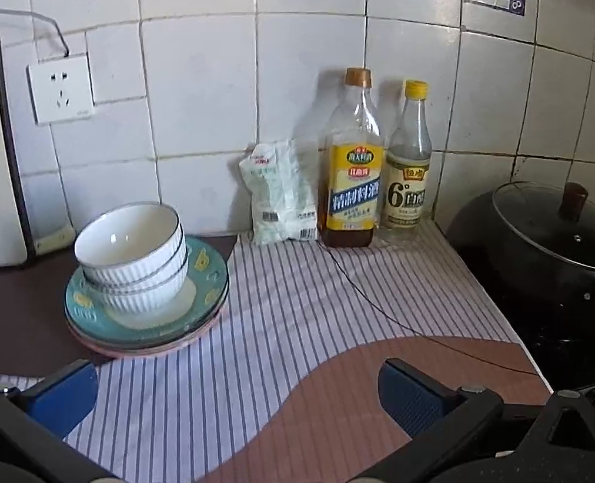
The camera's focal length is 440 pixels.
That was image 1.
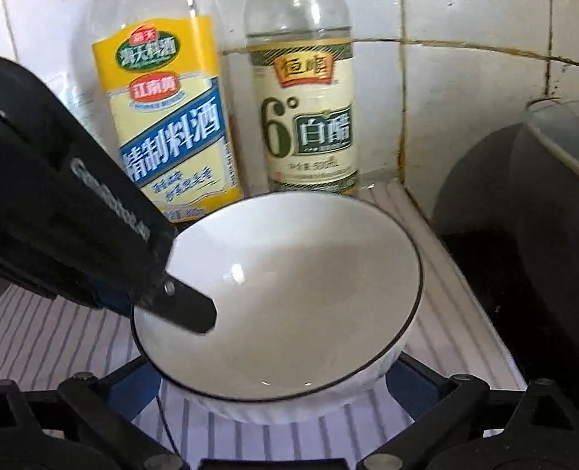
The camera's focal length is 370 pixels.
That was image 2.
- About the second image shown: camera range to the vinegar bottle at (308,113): 22.8 centimeters
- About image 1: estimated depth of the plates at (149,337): 45.6 centimeters
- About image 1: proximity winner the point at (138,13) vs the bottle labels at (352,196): the point at (138,13)
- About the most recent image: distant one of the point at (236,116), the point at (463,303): the point at (236,116)
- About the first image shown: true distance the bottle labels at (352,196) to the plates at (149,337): 33.9 centimeters
